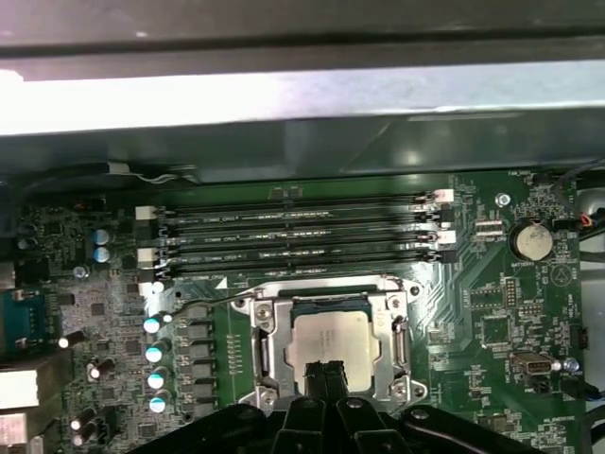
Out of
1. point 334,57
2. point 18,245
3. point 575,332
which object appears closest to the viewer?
point 334,57

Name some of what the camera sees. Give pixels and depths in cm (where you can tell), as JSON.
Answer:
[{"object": "green motherboard", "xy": [492, 323], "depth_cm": 20.5}, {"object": "grey case wall", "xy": [285, 152]}, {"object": "cpu", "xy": [333, 341], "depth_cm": 19.3}]

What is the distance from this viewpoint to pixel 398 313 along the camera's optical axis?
0.20 metres

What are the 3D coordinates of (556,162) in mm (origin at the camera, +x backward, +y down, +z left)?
(-192, -35, -132)

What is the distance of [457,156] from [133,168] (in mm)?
136

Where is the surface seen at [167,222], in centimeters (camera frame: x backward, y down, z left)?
(-19.1, -0.4, 6.8)

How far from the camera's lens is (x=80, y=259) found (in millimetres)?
194

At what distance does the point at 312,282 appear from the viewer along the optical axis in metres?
0.20

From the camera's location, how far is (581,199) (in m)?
0.22

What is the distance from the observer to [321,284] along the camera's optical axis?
199 mm

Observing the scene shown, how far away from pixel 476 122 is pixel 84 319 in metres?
0.20

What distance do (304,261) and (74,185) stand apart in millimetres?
118

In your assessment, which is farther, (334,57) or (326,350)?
(326,350)

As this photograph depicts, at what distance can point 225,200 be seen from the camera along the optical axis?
197 millimetres

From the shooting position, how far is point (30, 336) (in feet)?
0.62

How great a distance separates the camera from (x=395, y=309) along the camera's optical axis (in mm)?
197

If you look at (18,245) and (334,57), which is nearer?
(334,57)

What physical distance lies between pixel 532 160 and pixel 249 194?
0.14 m
